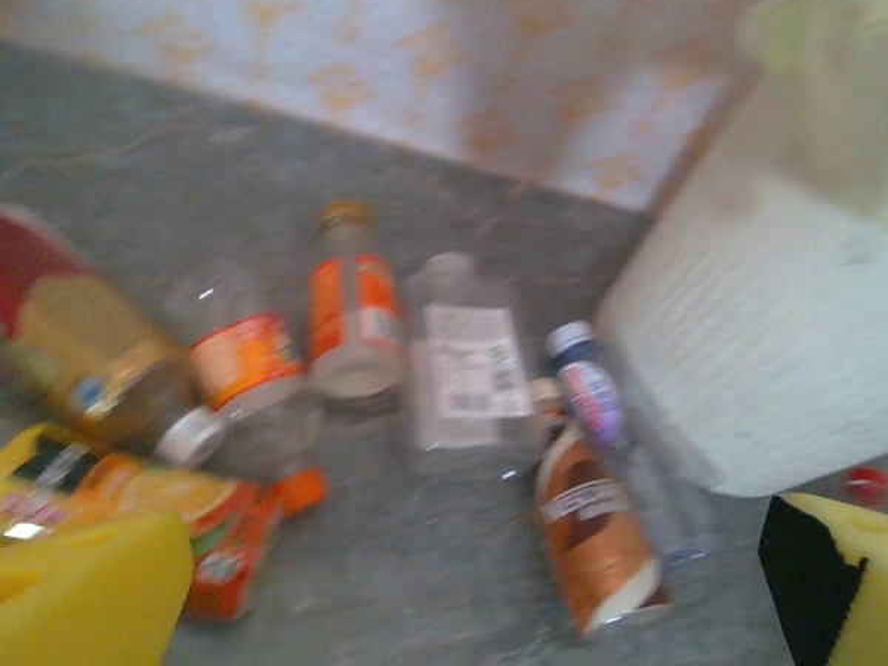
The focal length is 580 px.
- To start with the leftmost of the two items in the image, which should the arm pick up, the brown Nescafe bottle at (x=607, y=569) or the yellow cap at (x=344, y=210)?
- The yellow cap.
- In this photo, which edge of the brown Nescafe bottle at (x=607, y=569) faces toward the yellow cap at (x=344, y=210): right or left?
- Left.
